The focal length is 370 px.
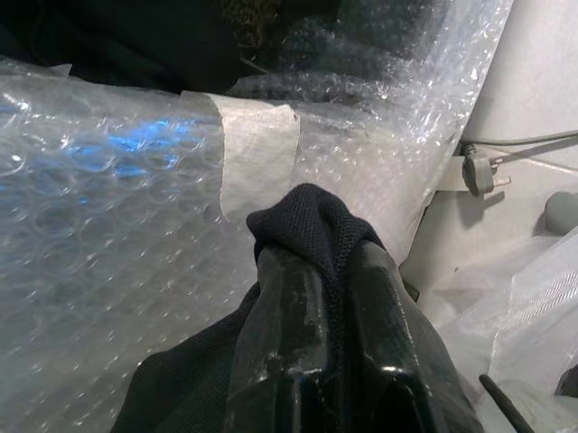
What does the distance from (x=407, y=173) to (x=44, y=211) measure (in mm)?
206

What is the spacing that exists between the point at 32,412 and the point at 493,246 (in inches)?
19.67

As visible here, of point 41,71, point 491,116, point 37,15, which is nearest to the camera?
point 41,71

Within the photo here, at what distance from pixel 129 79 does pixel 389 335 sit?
17.7 cm

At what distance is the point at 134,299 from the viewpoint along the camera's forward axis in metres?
0.11

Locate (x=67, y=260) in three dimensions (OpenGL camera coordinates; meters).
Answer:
(-0.058, -0.012, -0.094)

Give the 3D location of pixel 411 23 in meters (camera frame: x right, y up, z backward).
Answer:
(0.079, 0.129, -0.244)

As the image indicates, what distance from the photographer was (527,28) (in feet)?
1.33

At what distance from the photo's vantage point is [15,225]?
0.08 metres

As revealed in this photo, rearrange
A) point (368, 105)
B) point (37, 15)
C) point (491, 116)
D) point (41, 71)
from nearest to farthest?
point (41, 71)
point (37, 15)
point (368, 105)
point (491, 116)

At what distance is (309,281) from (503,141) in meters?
0.46

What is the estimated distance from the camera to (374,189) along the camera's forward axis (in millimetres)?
215

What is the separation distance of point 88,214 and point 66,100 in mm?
27

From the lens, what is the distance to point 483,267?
474 millimetres

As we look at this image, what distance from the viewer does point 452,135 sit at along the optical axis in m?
0.26

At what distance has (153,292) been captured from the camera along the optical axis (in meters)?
0.12

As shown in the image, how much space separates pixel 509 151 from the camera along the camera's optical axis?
0.44m

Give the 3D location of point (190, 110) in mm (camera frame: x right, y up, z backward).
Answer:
(-31, 32, -111)

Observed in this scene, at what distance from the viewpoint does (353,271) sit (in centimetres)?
7.5

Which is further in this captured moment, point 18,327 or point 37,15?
point 37,15

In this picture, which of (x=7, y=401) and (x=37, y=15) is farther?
(x=37, y=15)

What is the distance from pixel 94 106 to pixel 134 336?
72 mm

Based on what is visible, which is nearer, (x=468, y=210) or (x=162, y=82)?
(x=162, y=82)
